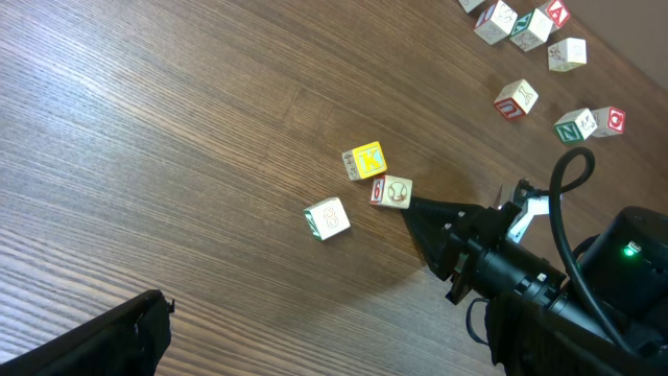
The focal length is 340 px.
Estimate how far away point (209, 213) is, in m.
0.305
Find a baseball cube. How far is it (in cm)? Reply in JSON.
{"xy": [392, 188], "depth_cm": 32.9}
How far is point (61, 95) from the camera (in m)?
0.273
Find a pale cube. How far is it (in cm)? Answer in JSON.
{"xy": [326, 215], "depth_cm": 30.6}
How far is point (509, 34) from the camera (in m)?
0.415
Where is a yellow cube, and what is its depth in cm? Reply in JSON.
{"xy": [365, 163], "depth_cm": 32.0}
